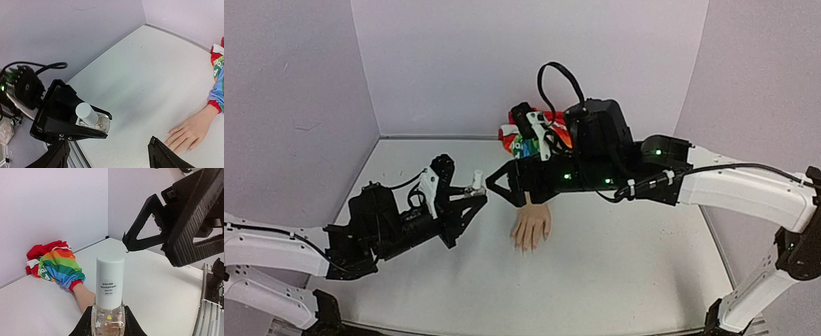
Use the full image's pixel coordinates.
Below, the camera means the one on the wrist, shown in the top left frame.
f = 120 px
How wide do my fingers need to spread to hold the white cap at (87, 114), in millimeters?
approximately 16 mm
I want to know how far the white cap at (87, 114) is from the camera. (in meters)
approximately 0.122 m
